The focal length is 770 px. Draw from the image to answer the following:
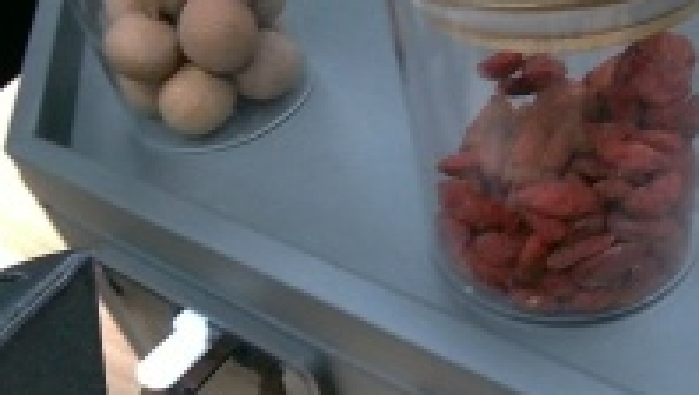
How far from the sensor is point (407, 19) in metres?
0.134

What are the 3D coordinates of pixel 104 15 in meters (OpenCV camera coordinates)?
(-0.069, -0.051, 0.217)

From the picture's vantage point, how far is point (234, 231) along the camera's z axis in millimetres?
179

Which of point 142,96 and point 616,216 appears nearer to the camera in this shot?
point 616,216

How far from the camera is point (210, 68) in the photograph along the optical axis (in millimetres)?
224

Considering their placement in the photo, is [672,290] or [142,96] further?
[142,96]

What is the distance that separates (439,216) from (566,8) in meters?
0.063

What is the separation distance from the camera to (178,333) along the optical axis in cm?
20.6

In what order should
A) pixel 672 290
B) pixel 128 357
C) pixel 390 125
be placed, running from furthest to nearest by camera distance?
pixel 128 357 → pixel 390 125 → pixel 672 290

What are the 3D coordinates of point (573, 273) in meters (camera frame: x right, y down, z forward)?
(0.046, 0.016, 0.157)

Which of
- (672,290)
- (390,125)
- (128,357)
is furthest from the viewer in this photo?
(128,357)

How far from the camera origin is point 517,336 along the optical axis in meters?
0.169

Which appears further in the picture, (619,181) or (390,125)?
(390,125)

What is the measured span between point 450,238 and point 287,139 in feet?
0.267

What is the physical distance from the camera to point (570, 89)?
0.128 meters

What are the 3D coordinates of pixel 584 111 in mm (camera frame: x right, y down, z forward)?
(40, -15, 131)

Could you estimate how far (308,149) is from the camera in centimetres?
22.9

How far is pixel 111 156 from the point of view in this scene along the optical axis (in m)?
0.245

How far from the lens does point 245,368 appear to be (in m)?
0.201

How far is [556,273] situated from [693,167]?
0.111 feet

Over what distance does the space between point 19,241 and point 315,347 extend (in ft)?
0.976

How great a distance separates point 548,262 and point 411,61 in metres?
0.051
